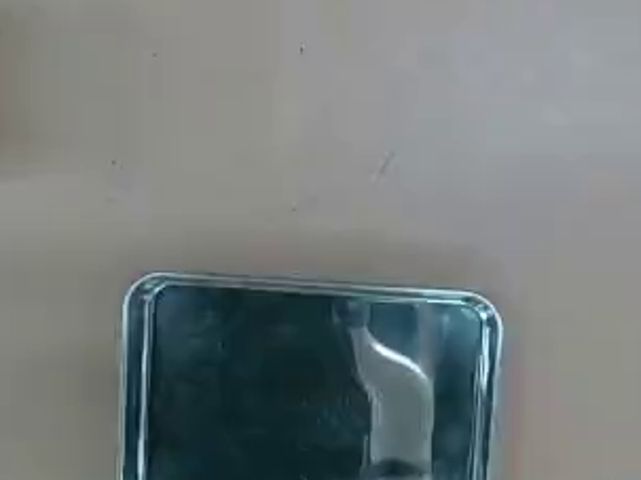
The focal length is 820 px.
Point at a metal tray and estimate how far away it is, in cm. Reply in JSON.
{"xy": [307, 419], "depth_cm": 58.2}
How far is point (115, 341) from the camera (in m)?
0.59
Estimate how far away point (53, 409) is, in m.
0.59
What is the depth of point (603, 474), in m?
0.59
